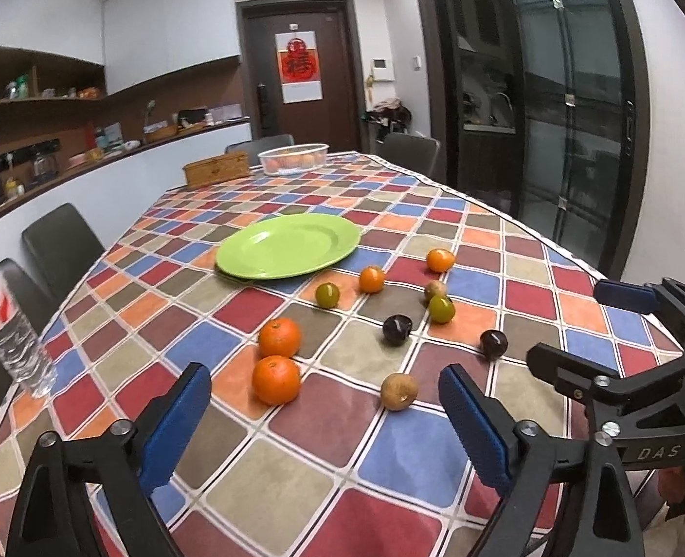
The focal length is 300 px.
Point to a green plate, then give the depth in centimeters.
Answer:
(288, 245), 46.5 centimeters

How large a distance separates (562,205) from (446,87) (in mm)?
1186

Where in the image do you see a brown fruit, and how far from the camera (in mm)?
(399, 391), 201 mm

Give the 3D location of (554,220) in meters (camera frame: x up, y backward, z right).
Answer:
(0.290, -1.209, 1.068)

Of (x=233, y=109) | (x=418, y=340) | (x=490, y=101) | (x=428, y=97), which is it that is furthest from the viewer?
(x=490, y=101)

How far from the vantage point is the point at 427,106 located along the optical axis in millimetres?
1842

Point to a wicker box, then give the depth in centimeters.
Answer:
(216,172), 100.3 centimeters

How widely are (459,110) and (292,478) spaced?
226.6 centimetres

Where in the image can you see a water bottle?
(2,323)

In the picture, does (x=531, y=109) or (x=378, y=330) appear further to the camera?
(x=531, y=109)

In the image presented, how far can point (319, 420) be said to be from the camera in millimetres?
206

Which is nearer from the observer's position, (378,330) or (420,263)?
(378,330)

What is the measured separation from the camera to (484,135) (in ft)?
6.606

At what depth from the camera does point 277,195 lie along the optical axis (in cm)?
75.1

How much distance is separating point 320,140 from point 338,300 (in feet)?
8.122

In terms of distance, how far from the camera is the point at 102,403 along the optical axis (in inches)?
8.23

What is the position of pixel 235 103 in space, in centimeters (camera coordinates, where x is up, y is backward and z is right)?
(135.4, -192.0, -80.6)

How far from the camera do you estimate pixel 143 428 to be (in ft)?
0.213

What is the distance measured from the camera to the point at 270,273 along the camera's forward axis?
0.364m

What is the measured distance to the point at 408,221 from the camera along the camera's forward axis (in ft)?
1.723

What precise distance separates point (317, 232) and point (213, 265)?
178 mm
